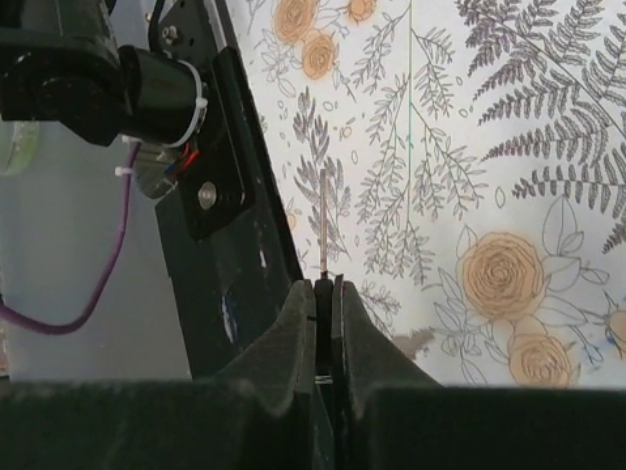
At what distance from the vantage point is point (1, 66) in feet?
0.897

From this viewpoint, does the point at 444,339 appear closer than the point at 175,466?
No

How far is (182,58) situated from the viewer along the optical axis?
0.408m

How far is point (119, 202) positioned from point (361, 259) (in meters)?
0.289

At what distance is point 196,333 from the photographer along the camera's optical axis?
1.254ft

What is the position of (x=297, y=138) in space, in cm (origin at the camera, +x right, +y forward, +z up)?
(-1.0, 32.4, 6.1)

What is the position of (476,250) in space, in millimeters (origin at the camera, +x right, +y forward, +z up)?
(76, 237, -7)

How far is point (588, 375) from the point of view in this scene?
20.2 centimetres

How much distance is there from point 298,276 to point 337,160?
2.96 inches

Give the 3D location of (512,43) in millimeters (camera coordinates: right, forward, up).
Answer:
(92, 231, 88)

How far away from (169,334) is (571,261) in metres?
0.305

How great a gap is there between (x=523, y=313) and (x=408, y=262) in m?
0.063

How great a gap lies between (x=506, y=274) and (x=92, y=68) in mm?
251

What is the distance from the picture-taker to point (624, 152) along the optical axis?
0.197 meters

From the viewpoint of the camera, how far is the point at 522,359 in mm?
220

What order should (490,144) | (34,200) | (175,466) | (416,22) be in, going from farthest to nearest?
(34,200)
(416,22)
(490,144)
(175,466)

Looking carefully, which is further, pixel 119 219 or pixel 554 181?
pixel 119 219

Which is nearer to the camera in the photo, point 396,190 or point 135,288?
point 396,190

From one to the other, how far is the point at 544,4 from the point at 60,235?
521 mm

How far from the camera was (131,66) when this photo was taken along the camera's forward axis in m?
0.341

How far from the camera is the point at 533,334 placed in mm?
217

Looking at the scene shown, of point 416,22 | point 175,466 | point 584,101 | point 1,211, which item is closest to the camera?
point 175,466

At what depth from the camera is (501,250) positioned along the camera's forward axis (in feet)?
0.753
